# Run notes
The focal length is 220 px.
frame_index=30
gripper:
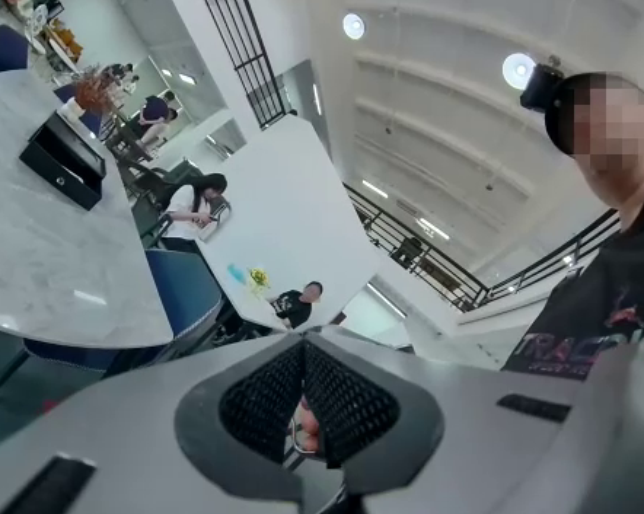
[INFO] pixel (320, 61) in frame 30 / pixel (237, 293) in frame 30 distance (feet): 17
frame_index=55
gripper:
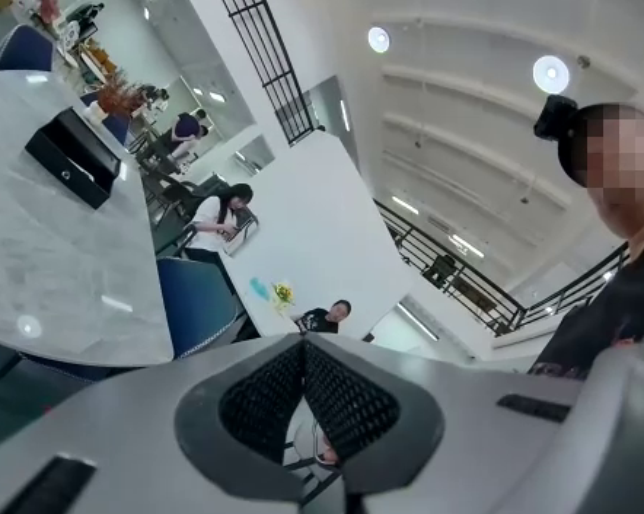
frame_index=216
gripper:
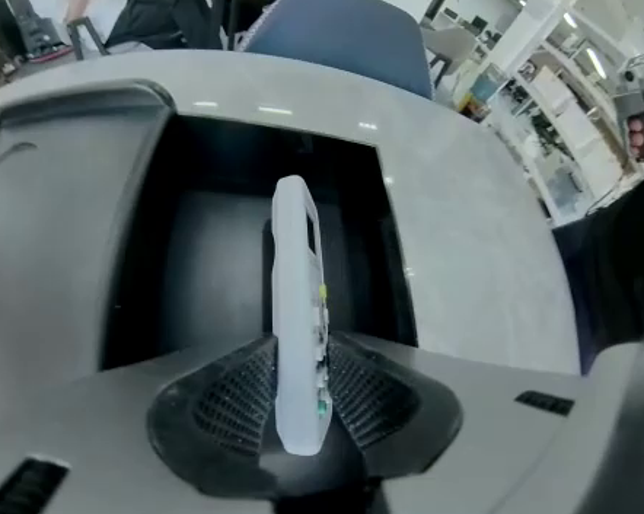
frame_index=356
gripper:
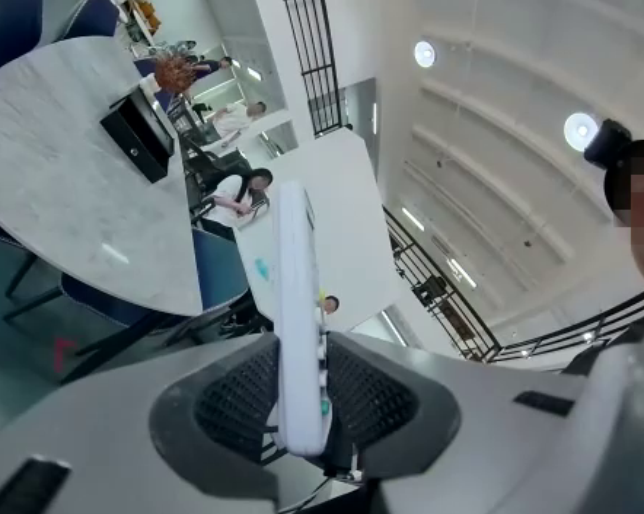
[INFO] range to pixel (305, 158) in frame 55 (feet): 13
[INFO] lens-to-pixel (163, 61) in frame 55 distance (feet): 9
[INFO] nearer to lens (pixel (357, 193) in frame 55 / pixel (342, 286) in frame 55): pixel (342, 286) in frame 55
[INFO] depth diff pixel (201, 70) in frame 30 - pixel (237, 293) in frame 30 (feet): 5
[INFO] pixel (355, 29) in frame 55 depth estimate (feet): 10
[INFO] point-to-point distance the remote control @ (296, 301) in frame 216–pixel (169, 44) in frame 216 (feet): 4
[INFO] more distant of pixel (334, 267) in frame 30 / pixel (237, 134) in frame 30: pixel (237, 134) in frame 30
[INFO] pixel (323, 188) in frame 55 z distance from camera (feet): 11
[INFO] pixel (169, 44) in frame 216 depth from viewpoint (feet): 2
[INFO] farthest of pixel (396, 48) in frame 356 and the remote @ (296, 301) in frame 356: pixel (396, 48) in frame 356
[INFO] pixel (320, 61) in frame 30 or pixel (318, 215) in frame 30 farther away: pixel (320, 61) in frame 30
